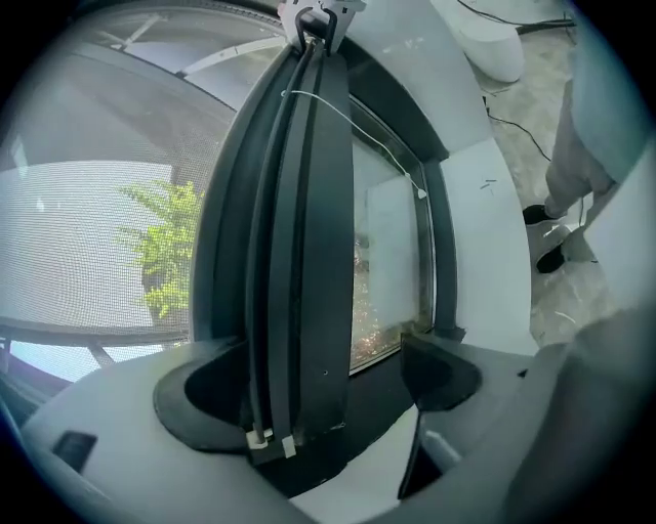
How far from the screen bar at (x=296, y=257) is point (x=256, y=135)?
About 111 millimetres, straight-line.
What's the distance between point (x=457, y=169) and point (x=321, y=294)?
~785 millimetres
What's the distance to point (x=280, y=296) from the camera position?
Its depth is about 98 millimetres.
Are the camera and the screen bar at (x=296, y=257) separated by more than 90 millimetres? True or false?
true
If I'm looking through this camera, how far away is point (x=448, y=320)?
466 millimetres.
Compare point (x=457, y=169) with point (x=256, y=135): which one is closer to the camera?
Closer: point (x=256, y=135)
In this picture, how far from the camera is point (x=391, y=329)?
I'd estimate 374 millimetres.
